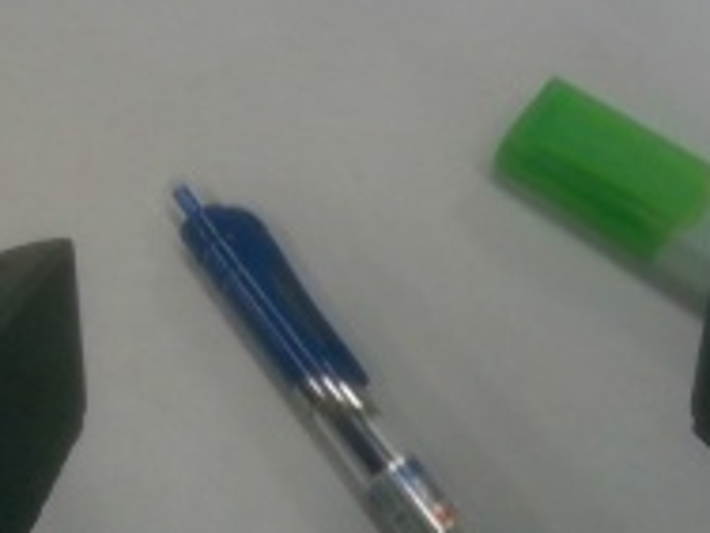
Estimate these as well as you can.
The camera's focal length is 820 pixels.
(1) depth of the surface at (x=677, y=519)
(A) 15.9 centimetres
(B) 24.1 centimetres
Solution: (A) 15.9 centimetres
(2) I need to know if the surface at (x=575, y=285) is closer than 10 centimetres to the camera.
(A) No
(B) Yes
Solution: (A) No
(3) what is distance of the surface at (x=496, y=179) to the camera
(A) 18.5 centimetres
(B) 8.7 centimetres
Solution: (A) 18.5 centimetres
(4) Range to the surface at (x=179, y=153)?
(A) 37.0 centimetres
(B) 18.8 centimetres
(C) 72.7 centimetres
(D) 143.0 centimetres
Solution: (B) 18.8 centimetres
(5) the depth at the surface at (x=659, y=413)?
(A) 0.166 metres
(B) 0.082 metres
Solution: (A) 0.166 metres
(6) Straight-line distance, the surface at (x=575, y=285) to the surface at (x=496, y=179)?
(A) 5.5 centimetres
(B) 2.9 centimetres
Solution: (B) 2.9 centimetres
